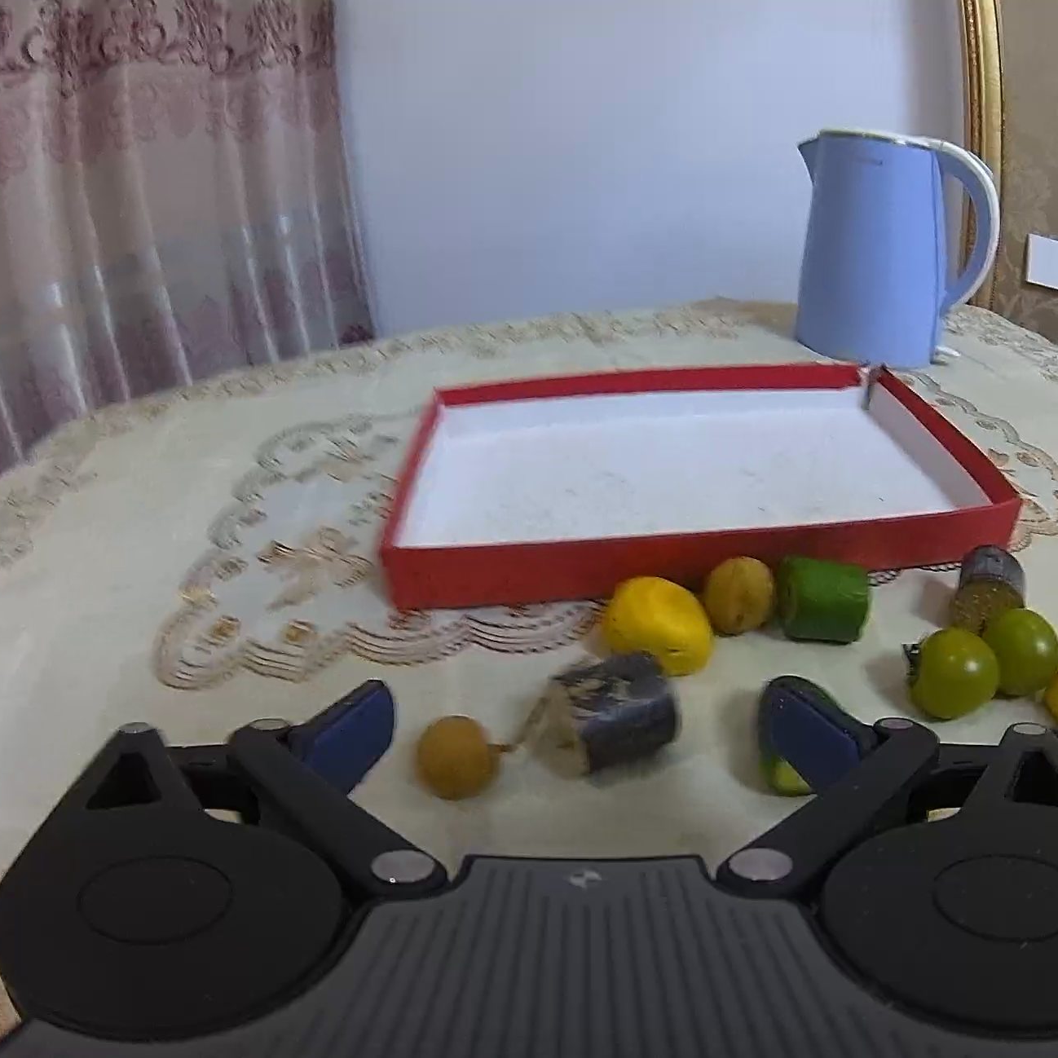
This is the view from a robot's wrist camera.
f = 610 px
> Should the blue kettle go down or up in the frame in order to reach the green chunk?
down
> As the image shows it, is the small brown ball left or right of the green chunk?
left
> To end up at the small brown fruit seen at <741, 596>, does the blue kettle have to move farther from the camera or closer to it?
closer
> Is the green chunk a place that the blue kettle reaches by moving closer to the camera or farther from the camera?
closer
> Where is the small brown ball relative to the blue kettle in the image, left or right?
left
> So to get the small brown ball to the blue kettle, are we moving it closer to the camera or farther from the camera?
farther
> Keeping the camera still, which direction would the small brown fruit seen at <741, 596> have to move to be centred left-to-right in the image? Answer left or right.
left
